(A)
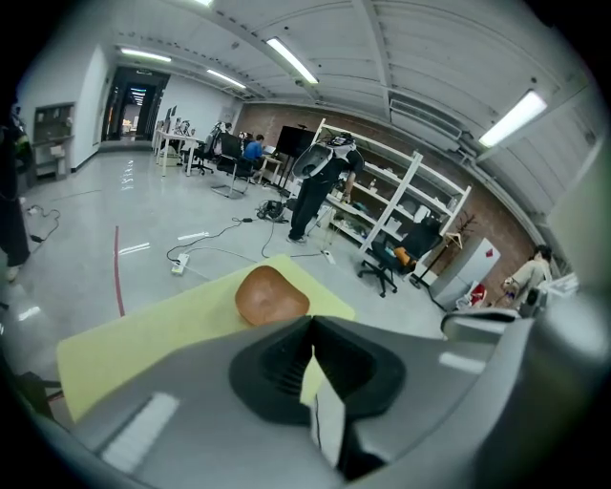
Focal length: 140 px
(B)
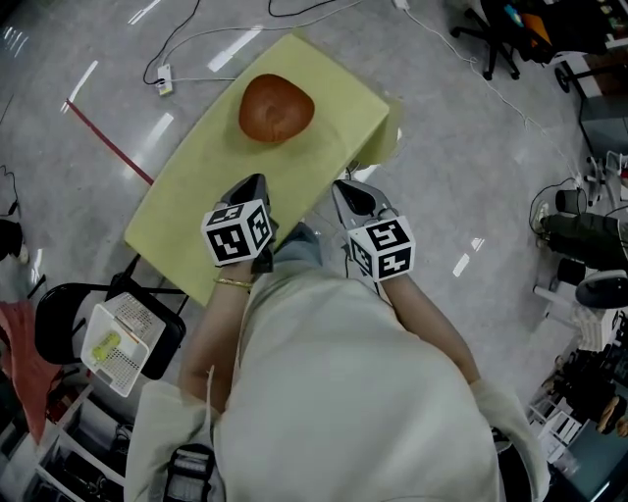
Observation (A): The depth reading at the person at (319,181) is 1.40 m.
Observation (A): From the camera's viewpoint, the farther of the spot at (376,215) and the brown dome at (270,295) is the spot at (376,215).
